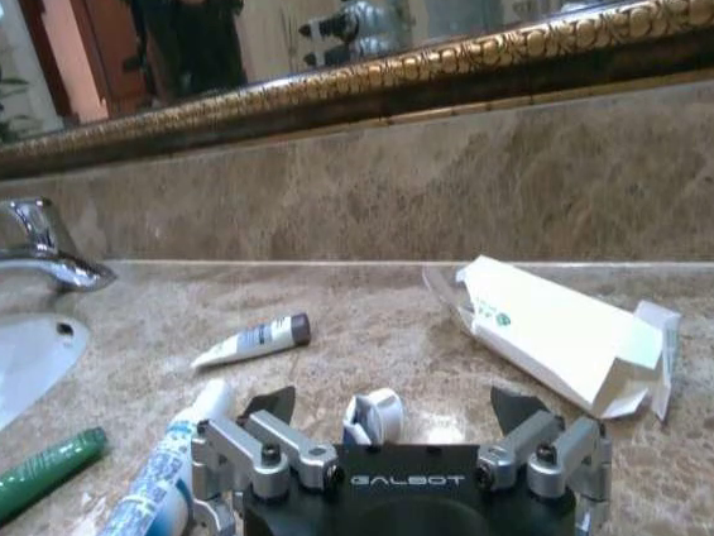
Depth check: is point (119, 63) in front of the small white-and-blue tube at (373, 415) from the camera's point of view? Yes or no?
no
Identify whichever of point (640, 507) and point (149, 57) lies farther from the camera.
point (149, 57)
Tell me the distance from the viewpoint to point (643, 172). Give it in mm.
357
